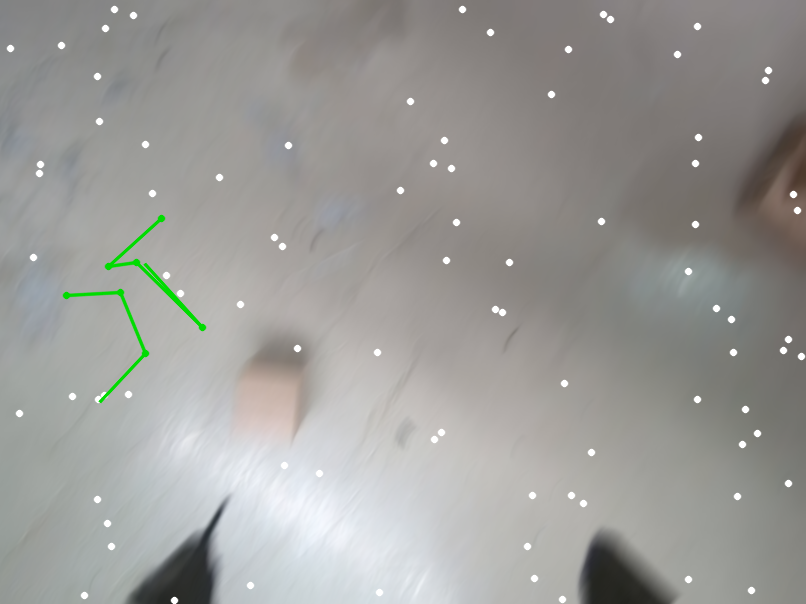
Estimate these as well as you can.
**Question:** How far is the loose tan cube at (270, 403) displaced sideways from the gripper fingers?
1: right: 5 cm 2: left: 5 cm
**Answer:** 2

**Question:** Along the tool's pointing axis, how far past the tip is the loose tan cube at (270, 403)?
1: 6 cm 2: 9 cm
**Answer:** 2

